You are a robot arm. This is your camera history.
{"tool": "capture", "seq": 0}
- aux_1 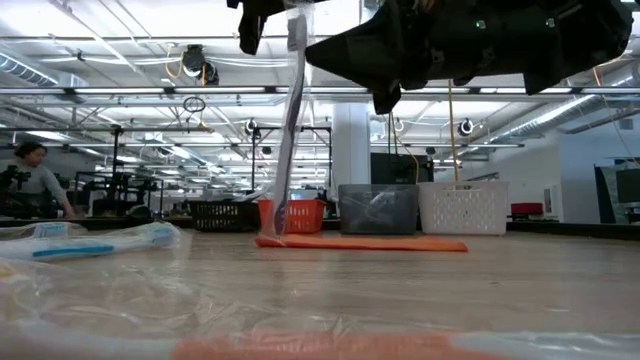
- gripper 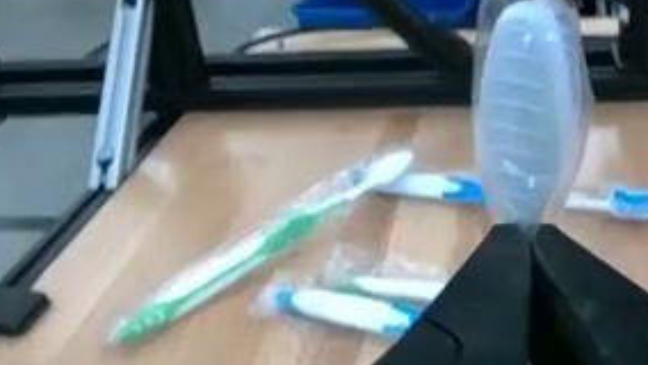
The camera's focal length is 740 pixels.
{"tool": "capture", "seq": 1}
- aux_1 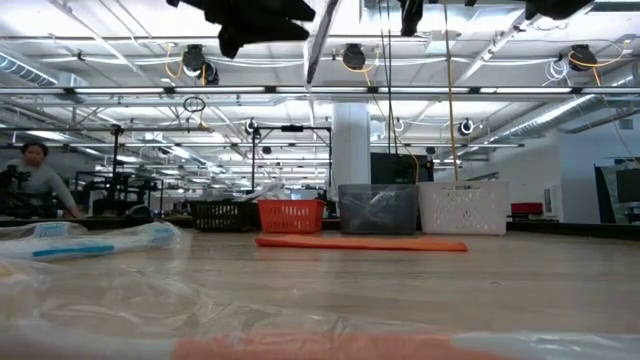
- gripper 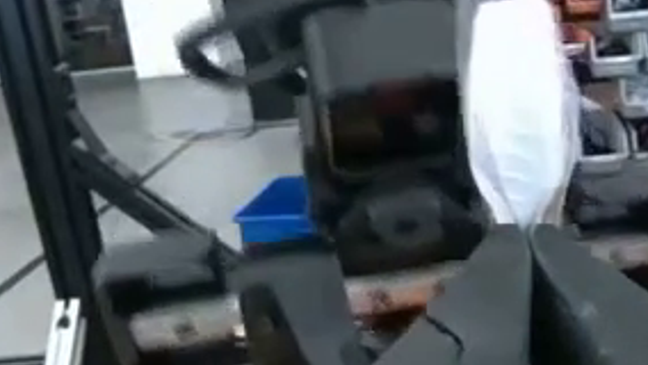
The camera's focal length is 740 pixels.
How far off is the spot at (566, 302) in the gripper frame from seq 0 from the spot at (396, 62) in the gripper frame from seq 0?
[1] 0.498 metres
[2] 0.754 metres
1
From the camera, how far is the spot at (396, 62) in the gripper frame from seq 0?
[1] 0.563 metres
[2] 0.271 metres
1
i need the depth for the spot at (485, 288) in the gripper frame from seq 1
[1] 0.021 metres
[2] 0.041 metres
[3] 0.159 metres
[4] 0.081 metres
4
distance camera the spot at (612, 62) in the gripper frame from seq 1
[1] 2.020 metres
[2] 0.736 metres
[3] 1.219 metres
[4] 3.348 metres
1
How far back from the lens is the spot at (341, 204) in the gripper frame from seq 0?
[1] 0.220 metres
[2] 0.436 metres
2
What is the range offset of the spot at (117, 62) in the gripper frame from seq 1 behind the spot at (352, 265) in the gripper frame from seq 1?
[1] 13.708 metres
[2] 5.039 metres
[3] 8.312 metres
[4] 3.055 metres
2
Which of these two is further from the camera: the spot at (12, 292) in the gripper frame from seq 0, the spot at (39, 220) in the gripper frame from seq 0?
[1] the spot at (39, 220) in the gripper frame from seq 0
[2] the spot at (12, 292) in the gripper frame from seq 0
1
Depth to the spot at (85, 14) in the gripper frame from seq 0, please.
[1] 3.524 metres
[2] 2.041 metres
1
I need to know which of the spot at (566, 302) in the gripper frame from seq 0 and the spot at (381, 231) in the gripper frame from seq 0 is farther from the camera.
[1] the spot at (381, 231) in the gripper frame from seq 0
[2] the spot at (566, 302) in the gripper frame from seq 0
1
